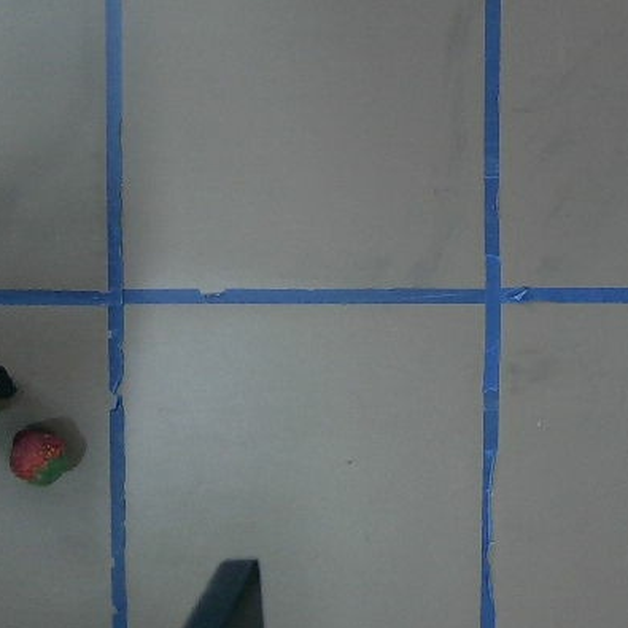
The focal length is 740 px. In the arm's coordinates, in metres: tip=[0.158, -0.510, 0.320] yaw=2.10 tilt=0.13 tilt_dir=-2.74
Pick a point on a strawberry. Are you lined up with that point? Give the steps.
Strawberry: pixel (38, 458)
Going straight down, the gripper lands at: (442, 405)
Error right in the image: about -0.249 m
Error up in the image: about -0.024 m
Image right, in the arm's axes = (cos(yaw), sin(yaw)) = (cos(2.10), sin(2.10)) = (-0.505, 0.863)
Image up, in the arm's axes = (-sin(yaw), cos(yaw)) = (-0.863, -0.505)
Move = error right * image right + error up * image up = -0.249 * (-0.505, 0.863) + (-0.024) * (-0.863, -0.505) = (0.146, -0.203) m
Target = tip + move = (0.158, -0.510) + (0.146, -0.203) = (0.304, -0.713) m
Distance to move = sqrt(0.146^2 + (-0.203)^2) = 0.250 m
Lined up (within 0.02 m)? 0.250 >= 0.02, so no
